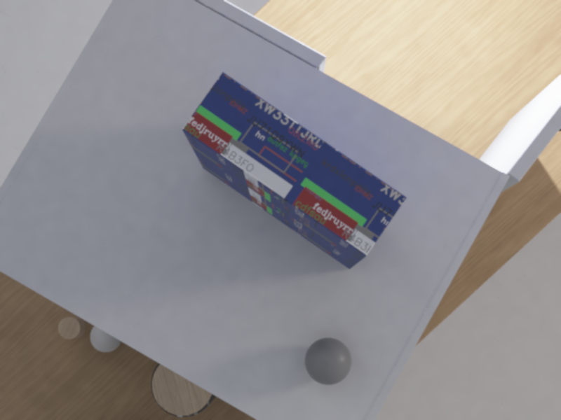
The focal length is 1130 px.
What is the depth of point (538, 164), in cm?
166.8
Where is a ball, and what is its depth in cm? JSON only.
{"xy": [328, 361], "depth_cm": 100.4}
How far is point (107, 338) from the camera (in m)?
1.602
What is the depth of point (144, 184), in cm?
106.3
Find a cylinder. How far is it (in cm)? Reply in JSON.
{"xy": [71, 327], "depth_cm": 160.4}
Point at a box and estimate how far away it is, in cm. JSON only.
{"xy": [290, 172], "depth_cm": 84.1}
